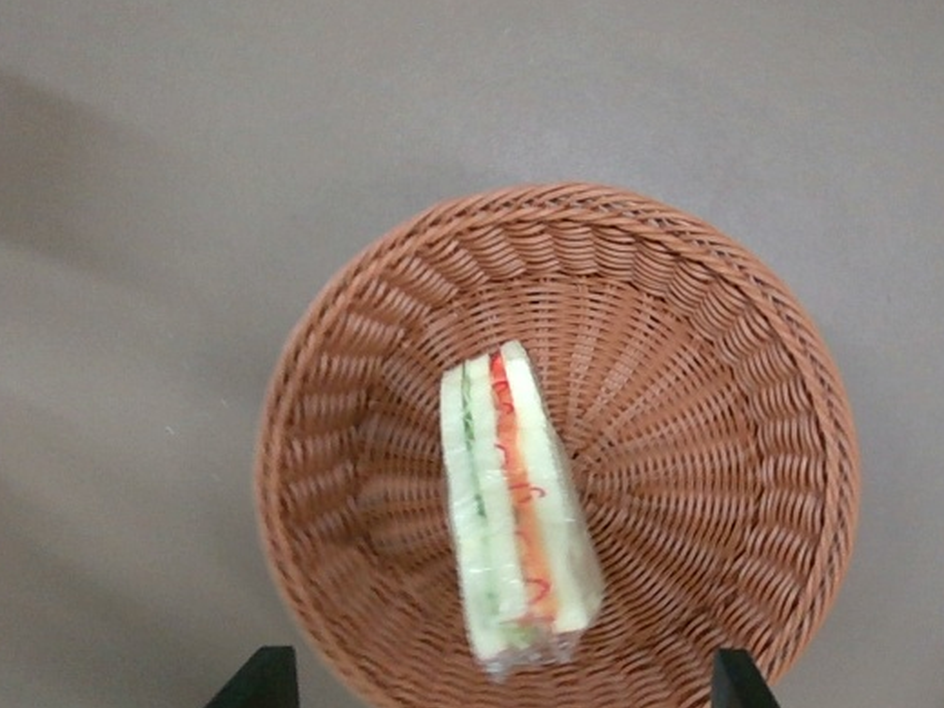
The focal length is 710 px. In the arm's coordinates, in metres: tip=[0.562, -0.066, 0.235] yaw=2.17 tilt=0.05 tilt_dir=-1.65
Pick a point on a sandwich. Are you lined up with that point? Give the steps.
Sandwich: at (516, 516)
Spot straight below the gripper: (544, 515)
Error right in the picture: about -0.012 m
Error up in the picture: about 0.000 m
Picture right, in the arm's axes = (cos(yaw), sin(yaw)) = (cos(2.17), sin(2.17)) = (-0.564, 0.826)
Picture up, in the arm's axes = (-sin(yaw), cos(yaw)) = (-0.826, -0.564)
Move = error right * picture right + error up * picture up = -0.012 * (-0.564, 0.826) + 0.000 * (-0.826, -0.564) = (0.007, -0.010) m
New position = tip + move = (0.562, -0.066) + (0.007, -0.010) = (0.569, -0.076) m
Length of the move = sqrt(0.007^2 + (-0.010)^2) = 0.012 m
Lined up (within 0.02 m)? 0.012 < 0.02, so yes
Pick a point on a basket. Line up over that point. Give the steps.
Basket: at (739, 443)
Spot straight below the gripper: (544, 515)
Error right in the picture: about 0.100 m
Error up in the picture: about 0.017 m
Picture right, in the arm's axes = (cos(yaw), sin(yaw)) = (cos(2.17), sin(2.17)) = (-0.564, 0.826)
Picture up, in the arm's axes = (-sin(yaw), cos(yaw)) = (-0.826, -0.564)
Move = error right * picture right + error up * picture up = 0.100 * (-0.564, 0.826) + 0.017 * (-0.826, -0.564) = (-0.070, 0.073) m
New position = tip + move = (0.562, -0.066) + (-0.070, 0.073) = (0.492, 0.007) m
Length of the move = sqrt((-0.070)^2 + 0.073^2) = 0.101 m
Lined up already (within 0.02 m)? 0.101 >= 0.02, so no
